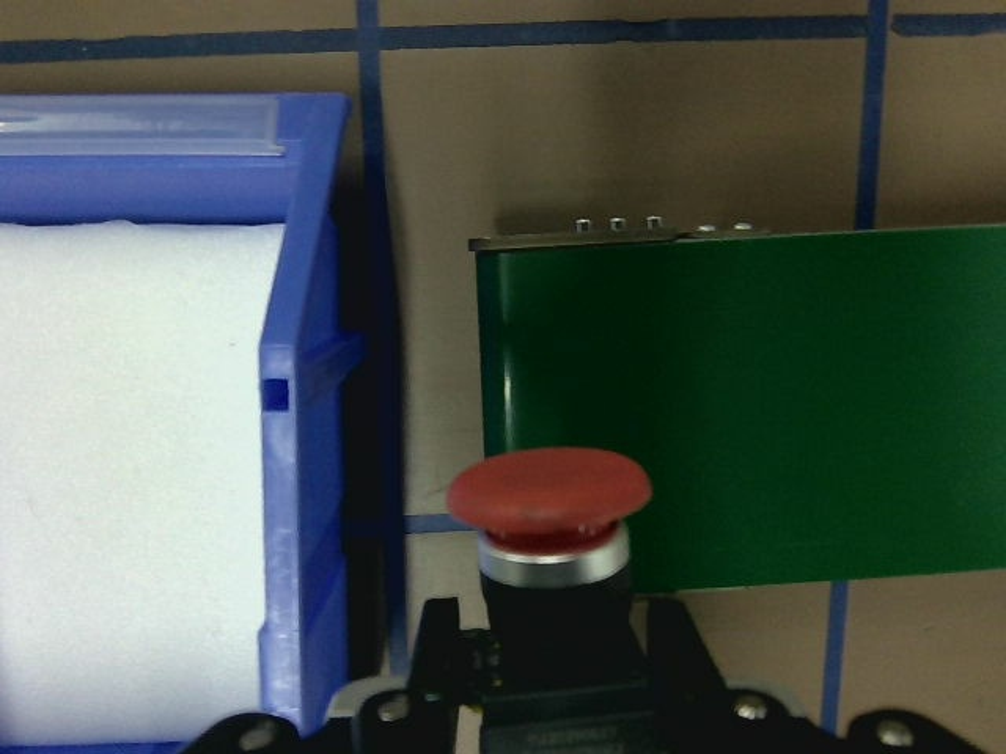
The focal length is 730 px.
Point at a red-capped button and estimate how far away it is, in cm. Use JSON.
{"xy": [539, 495], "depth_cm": 14.7}
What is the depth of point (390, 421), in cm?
37.2
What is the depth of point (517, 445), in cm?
30.1
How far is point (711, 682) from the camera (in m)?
0.121
